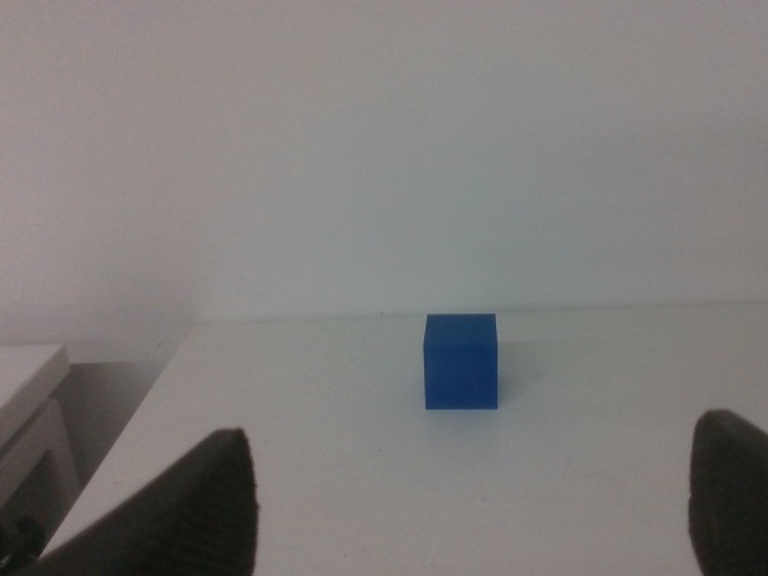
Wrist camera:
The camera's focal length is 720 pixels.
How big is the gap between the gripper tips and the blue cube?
Right now, the blue cube is 362 mm from the gripper tips.
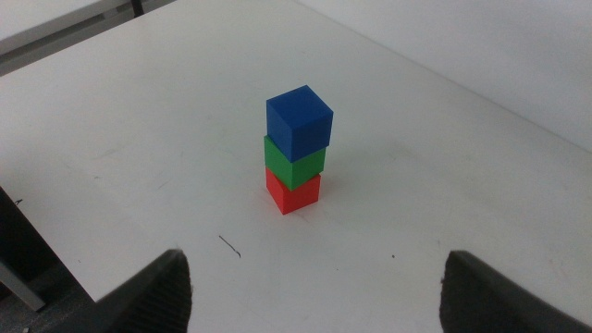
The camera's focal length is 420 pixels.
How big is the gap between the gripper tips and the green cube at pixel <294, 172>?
Right now, the green cube at pixel <294, 172> is 328 mm from the gripper tips.
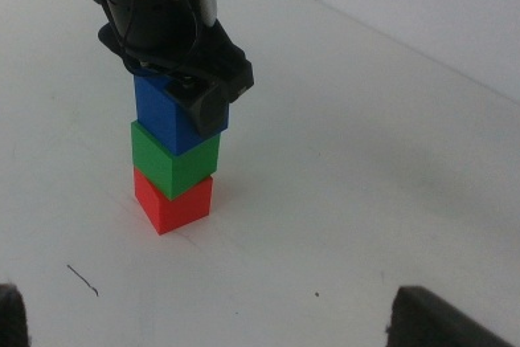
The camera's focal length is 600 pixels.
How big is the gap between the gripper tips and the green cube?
Right now, the green cube is 323 mm from the gripper tips.
